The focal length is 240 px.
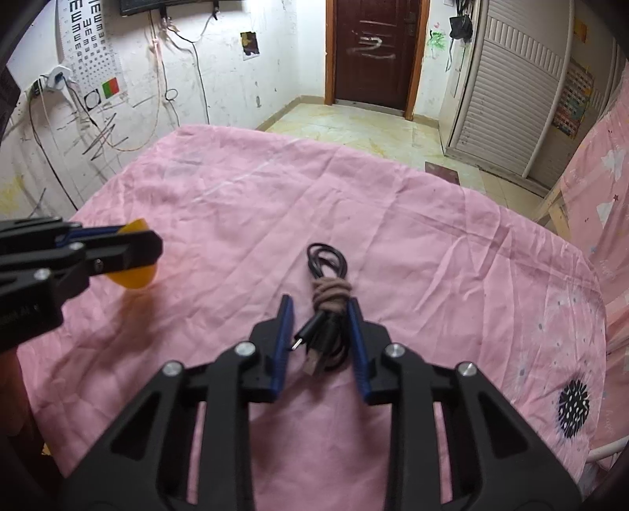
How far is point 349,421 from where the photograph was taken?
0.092m

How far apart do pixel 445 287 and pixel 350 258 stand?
62mm

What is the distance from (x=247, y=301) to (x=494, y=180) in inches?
81.37

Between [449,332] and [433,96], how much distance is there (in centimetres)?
243.8

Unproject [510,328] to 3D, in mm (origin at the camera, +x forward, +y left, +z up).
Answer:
(112, -122, -51)

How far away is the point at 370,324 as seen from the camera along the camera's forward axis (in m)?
0.096

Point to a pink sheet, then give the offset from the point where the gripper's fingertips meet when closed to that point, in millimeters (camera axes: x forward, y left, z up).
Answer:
(433, 256), offset (17, -74, 31)

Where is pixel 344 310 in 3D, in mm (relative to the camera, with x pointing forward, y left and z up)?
(113, -12, -30)

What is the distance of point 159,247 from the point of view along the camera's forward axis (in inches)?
4.17

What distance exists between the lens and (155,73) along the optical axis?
693mm

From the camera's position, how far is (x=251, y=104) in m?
1.526

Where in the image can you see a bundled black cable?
(328,315)

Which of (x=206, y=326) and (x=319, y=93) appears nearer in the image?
(x=206, y=326)

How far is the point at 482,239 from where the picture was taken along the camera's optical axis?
151 mm

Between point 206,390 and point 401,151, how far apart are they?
1.879 meters

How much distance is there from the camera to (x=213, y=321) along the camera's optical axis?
12.1cm

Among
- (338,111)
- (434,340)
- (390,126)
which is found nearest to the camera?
(434,340)

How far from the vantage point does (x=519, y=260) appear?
0.457 feet

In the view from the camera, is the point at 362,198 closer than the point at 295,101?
Yes
